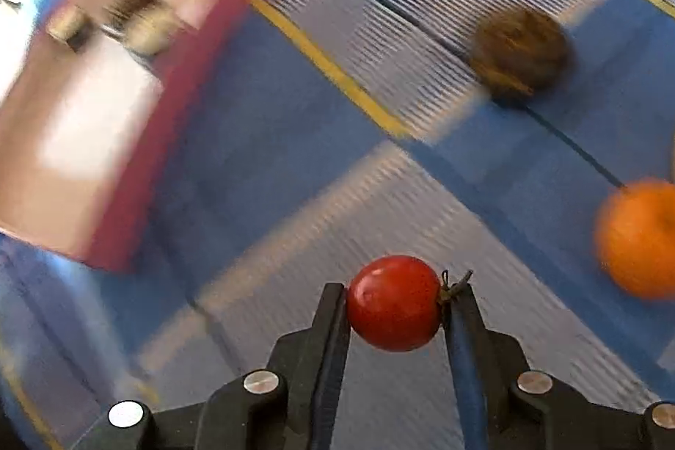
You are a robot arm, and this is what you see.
Q: From the camera's view, which side of the small red tomato at (395, 291) should I push, left or right, to slide it away from the orange at (652, 234)?
A: right
Q: Drawing a vertical divider line midway between the orange at (652, 234) and the small red tomato at (395, 291), which side of it is the small red tomato at (395, 291) on, right or left?
A: left
